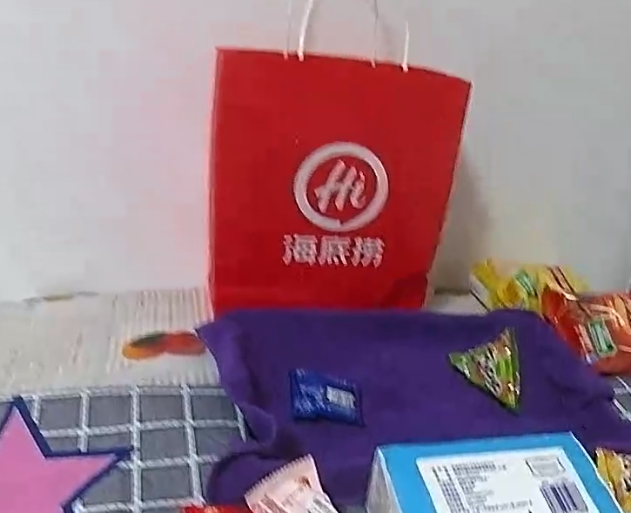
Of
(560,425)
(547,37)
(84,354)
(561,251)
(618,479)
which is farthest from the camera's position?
(561,251)

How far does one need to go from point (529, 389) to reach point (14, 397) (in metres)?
0.47

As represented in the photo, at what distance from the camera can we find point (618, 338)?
1.759 feet

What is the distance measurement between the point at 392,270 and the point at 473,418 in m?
0.17

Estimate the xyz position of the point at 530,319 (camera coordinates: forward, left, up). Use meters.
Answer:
(0.549, -0.233, -0.059)

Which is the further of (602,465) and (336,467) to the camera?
(602,465)

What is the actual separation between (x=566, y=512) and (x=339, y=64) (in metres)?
0.38

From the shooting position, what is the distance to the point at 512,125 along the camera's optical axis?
63.7 cm

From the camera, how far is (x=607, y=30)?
23.86 inches

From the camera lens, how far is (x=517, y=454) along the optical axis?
317mm

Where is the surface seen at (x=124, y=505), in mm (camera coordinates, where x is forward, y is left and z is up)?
(313, 130, -159)

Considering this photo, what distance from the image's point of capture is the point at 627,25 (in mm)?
609

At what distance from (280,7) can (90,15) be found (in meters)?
0.19

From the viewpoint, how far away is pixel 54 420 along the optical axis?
0.38 m

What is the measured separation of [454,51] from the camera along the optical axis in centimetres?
58.2

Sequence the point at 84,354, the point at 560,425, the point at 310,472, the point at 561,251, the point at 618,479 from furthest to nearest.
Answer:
1. the point at 561,251
2. the point at 84,354
3. the point at 560,425
4. the point at 618,479
5. the point at 310,472

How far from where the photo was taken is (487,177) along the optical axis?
66.0 cm

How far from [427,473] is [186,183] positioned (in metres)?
0.40

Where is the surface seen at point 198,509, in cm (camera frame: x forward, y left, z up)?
(29.4, 7.3, -15.1)

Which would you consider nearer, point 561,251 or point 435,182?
point 435,182

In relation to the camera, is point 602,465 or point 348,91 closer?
point 602,465

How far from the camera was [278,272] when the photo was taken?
51.5 centimetres

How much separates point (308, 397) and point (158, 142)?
1.033ft
